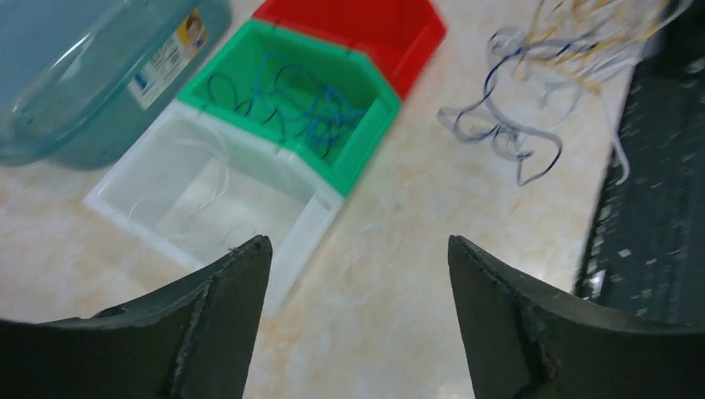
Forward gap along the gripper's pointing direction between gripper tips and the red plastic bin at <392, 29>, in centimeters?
35.3 centimeters
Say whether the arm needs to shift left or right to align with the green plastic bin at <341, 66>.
left
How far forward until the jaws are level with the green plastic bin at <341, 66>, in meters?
0.245 meters
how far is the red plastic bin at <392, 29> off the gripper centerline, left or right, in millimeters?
41 millimeters to the right
